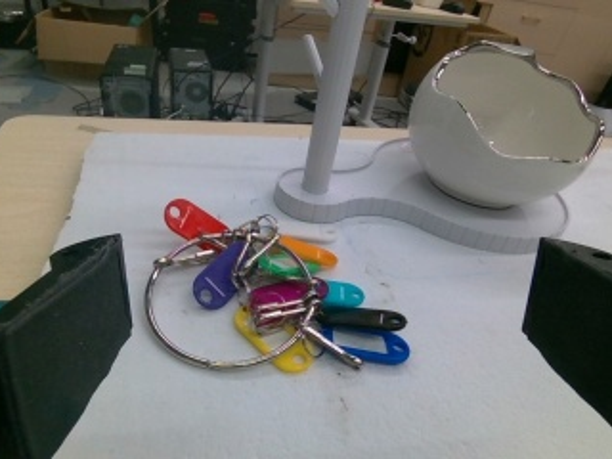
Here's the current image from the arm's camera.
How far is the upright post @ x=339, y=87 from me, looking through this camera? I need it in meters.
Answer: 0.271 m
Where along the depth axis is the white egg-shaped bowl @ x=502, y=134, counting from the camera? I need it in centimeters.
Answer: 37.8 cm
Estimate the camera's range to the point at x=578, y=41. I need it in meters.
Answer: 2.589 m
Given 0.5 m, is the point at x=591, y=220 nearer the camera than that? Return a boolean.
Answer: True
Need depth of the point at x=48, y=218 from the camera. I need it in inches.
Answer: 11.3 in
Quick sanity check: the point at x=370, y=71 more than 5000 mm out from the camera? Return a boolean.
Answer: False
